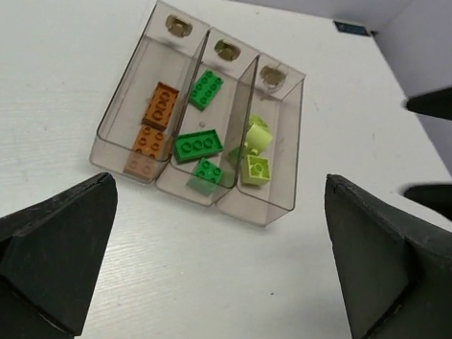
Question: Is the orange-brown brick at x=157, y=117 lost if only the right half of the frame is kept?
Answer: Yes

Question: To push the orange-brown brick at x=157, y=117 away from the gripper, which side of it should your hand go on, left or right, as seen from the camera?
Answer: Right

